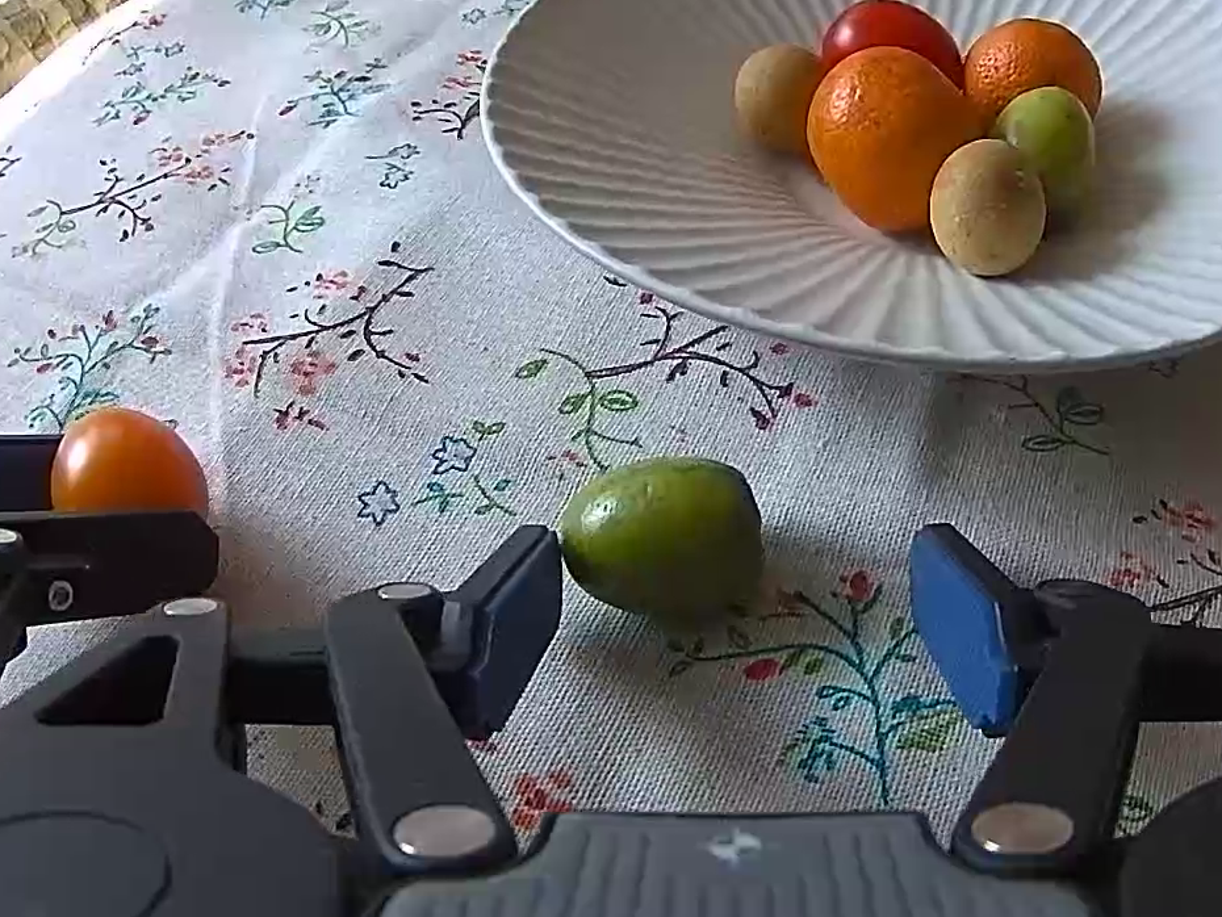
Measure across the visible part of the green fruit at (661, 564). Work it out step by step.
Physical span ≈ 2.8 cm
Edge pixels: (661, 457), (661, 627)
Apparent span = 627 - 457 = 170 px
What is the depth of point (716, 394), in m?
0.192
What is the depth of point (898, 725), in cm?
13.8
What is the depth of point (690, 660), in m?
0.151
